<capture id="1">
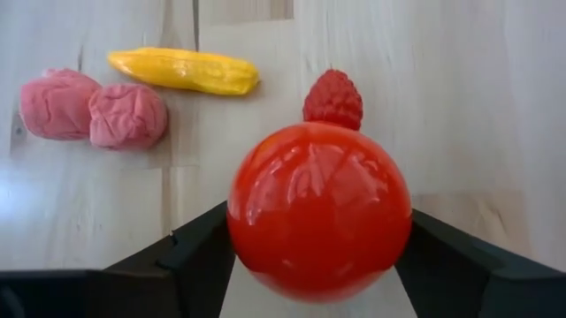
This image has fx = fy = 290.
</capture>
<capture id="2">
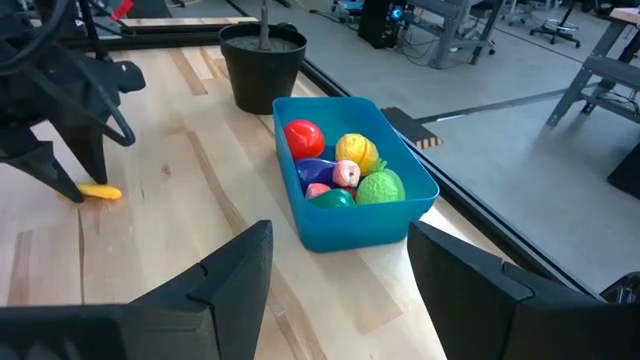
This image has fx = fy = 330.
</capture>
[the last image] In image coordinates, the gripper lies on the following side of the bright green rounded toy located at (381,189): left.
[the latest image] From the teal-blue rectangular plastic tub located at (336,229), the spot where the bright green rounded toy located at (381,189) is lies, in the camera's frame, 0.045 metres right, 0.033 metres up and 0.034 metres forward.
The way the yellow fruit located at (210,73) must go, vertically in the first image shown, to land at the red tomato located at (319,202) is down.
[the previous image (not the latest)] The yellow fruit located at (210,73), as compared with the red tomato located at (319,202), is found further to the left in the image.
